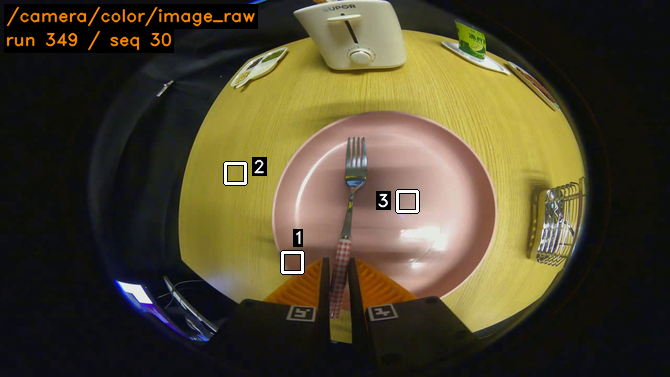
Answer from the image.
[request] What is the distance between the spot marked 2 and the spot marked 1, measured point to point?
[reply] approx. 0.167m
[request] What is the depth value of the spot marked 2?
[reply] approx. 0.216m
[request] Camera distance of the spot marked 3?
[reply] approx. 0.143m
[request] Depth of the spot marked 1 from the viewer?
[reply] approx. 0.148m
